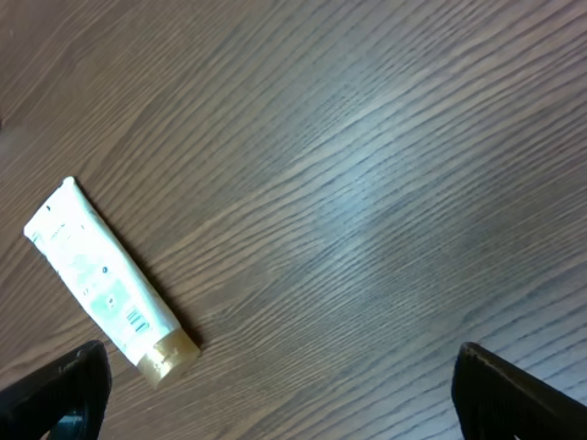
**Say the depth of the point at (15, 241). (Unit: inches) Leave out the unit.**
16.2

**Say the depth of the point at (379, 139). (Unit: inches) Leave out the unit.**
11.7

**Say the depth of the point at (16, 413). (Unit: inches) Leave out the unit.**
2.4

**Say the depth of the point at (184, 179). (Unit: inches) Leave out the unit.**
13.6

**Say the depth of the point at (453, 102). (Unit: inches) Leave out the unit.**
11.0

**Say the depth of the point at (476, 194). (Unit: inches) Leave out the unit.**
11.0

